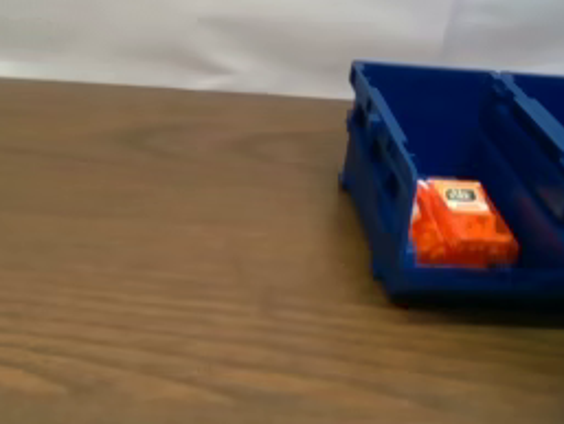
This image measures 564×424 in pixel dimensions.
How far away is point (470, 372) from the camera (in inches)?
14.13

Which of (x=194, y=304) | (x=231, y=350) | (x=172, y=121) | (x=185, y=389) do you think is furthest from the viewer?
(x=172, y=121)

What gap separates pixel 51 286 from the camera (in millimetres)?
361

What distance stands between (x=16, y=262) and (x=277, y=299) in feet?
0.470

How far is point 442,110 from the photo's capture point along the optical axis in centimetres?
48.5

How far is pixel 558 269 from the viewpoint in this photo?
390 mm

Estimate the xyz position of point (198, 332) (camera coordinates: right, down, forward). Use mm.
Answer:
(-42, 60, 349)

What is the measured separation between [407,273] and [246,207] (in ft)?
0.410

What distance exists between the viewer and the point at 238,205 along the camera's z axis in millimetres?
456

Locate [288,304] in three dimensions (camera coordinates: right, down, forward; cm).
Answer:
(0.2, 4.8, 37.9)

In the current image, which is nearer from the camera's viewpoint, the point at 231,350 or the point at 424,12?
the point at 231,350

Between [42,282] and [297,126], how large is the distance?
0.869 ft

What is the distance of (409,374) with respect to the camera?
350 millimetres

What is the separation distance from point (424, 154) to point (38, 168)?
0.261 metres

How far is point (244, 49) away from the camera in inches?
22.57

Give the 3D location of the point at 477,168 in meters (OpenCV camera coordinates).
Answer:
(0.125, -0.029, 0.487)

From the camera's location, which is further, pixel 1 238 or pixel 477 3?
pixel 477 3

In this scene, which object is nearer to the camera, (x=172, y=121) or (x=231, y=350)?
(x=231, y=350)

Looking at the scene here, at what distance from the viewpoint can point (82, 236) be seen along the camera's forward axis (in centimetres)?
40.2

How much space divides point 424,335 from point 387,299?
30 mm

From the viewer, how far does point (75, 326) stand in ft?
1.116

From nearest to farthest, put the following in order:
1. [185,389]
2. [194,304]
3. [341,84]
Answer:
[185,389] → [194,304] → [341,84]

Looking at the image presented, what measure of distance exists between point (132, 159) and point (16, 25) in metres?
0.162
